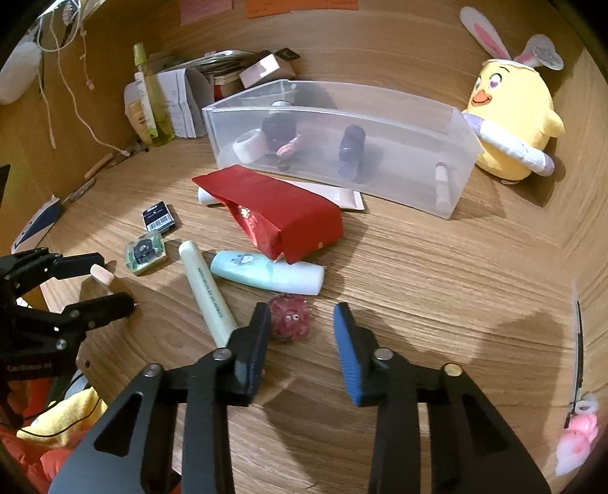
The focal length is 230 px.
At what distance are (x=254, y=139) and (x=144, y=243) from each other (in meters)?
0.139

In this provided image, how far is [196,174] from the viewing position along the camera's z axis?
10.03 inches

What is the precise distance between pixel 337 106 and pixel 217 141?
17.6cm

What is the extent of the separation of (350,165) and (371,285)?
10.6 centimetres

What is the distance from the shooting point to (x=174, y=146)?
0.337m

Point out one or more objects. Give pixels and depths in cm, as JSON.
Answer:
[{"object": "small red rubbery toy", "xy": [291, 315], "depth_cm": 12.3}, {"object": "pale green stick", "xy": [207, 289], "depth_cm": 12.9}, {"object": "mint tube", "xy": [266, 272], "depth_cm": 13.6}, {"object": "red pouch", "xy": [281, 219], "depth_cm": 13.2}]

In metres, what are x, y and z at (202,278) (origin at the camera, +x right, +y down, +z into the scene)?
(-0.059, 0.016, 0.134)

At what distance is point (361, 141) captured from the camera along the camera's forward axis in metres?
0.164

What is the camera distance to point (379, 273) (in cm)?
14.7

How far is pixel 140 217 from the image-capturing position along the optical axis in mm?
208

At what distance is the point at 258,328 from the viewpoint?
0.092 metres

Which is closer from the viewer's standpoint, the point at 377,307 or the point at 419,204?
the point at 377,307

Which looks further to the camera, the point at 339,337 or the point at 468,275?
the point at 468,275

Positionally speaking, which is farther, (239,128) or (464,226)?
(239,128)

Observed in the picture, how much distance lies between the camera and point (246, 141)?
0.213 metres

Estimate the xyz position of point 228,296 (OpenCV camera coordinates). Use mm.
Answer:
(-45, 28, 142)

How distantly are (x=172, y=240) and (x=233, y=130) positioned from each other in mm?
123

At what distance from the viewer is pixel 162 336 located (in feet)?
0.407
